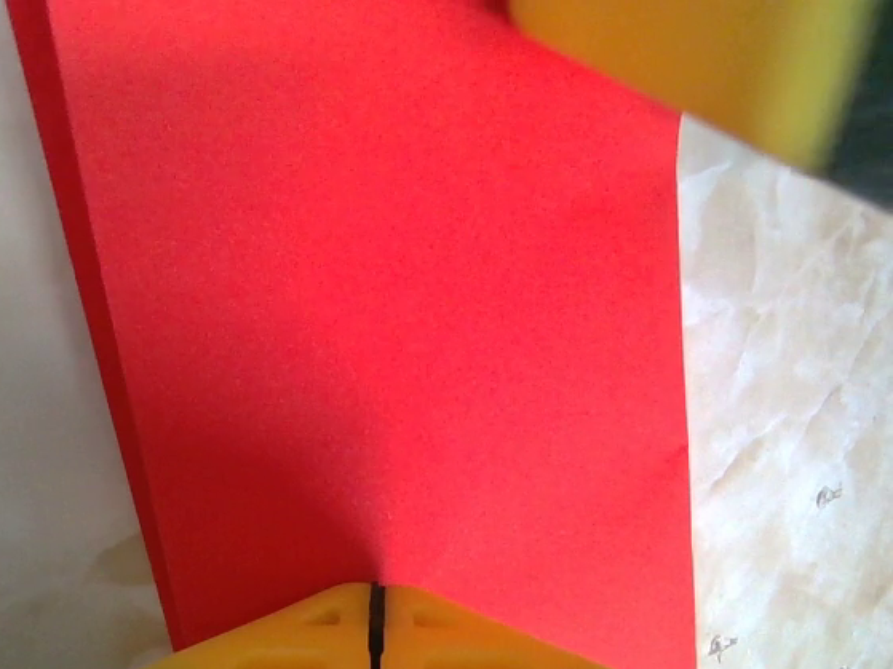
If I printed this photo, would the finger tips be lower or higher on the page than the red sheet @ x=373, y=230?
lower

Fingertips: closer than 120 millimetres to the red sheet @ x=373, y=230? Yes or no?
yes

